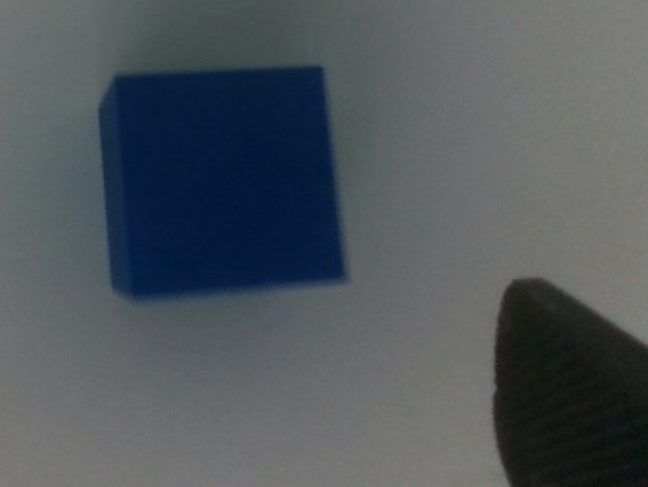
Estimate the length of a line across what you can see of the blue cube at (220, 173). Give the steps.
Real span ≈ 4.8 cm
Endpoints: (213, 71), (229, 289)
Span in the image = √((229 - 213)² + (289 - 71)²) = 219 px
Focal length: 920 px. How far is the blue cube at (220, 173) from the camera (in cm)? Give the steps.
Distance from the camera = focal length · real span / span in the image = 920 · 4.8 / 219 = 20.2 cm
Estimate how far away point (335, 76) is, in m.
0.262
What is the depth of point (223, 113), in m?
0.205
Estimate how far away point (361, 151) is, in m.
0.260
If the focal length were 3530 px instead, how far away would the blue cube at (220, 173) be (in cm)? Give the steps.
Distance from the camera = focal length · real span / span in the image = 3530 · 4.8 / 219 = 77.4 cm
